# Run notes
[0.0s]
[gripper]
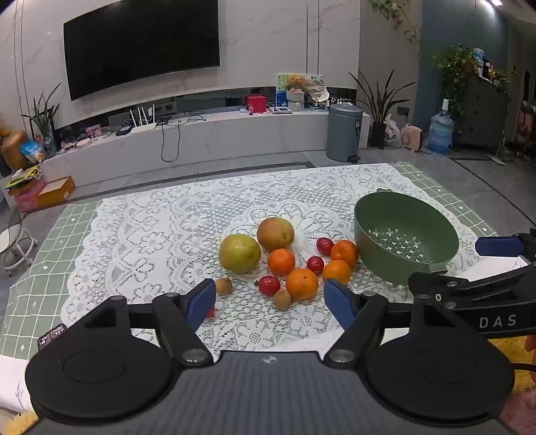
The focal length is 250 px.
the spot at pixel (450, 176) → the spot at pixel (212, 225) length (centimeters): 206
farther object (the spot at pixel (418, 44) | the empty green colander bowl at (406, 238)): spot at pixel (418, 44)
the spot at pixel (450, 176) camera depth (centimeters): 168
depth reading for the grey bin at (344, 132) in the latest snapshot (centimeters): 167
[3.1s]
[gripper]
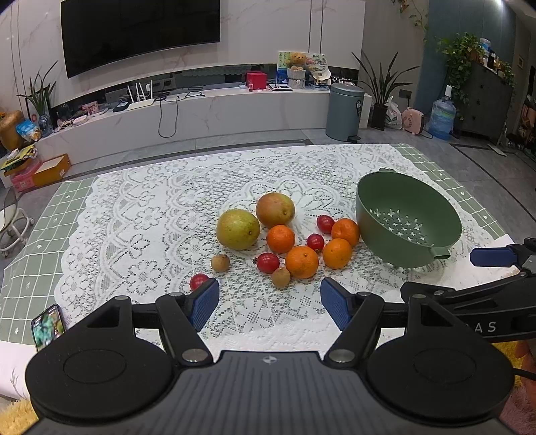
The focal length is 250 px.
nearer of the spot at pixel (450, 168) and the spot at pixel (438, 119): spot at pixel (450, 168)
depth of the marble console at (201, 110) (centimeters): 159
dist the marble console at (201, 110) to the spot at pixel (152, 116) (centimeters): 35
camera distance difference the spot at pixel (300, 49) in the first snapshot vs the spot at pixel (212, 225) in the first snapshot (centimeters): 114
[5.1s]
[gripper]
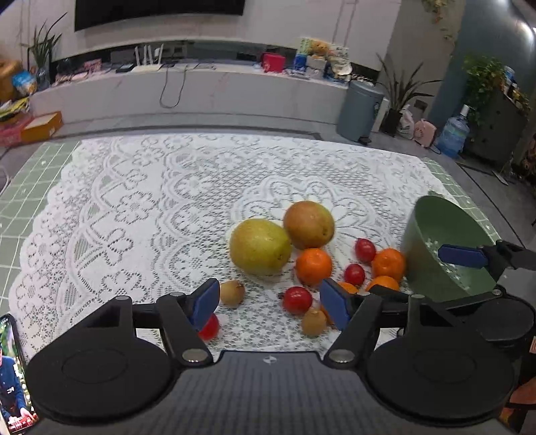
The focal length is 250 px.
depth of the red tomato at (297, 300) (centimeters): 25
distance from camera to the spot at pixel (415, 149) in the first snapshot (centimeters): 206
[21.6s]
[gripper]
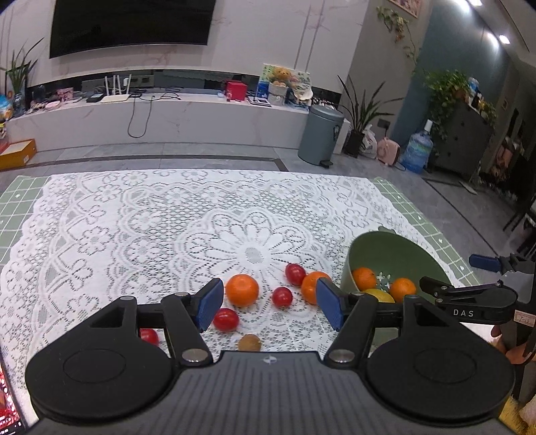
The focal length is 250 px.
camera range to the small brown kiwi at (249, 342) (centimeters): 27
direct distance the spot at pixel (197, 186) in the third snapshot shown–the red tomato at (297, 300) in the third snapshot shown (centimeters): 24
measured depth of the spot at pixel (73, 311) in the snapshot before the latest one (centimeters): 20
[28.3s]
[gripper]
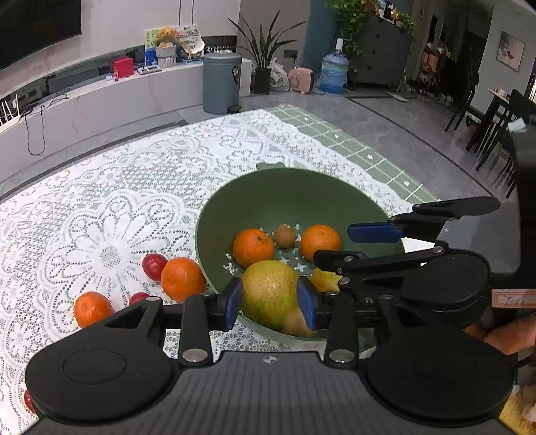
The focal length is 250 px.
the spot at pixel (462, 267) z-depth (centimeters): 10
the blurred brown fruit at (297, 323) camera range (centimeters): 19
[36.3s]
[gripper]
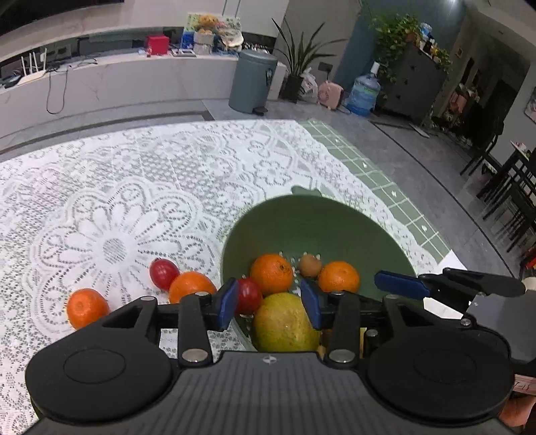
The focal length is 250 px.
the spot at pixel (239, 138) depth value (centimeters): 48
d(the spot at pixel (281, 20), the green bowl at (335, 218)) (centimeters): 202
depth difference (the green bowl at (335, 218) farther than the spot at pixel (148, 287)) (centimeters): 4
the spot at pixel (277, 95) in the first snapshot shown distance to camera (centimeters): 184
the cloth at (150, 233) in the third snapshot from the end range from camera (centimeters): 39
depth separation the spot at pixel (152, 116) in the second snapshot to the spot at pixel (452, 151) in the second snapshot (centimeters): 32
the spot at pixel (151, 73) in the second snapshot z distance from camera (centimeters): 151
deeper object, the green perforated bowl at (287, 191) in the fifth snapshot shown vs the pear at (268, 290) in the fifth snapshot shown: green perforated bowl
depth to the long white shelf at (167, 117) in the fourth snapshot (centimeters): 147
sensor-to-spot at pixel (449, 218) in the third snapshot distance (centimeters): 35
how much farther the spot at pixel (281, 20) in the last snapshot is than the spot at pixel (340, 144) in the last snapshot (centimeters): 91
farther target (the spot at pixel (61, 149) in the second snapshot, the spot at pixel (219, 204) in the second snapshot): spot at pixel (61, 149) in the second snapshot
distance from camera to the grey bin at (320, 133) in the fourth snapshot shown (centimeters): 164
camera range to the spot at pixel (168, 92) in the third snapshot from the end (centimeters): 155
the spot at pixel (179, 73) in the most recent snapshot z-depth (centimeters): 131
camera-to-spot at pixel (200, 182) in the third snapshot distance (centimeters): 39
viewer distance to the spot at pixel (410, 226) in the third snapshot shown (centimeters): 29
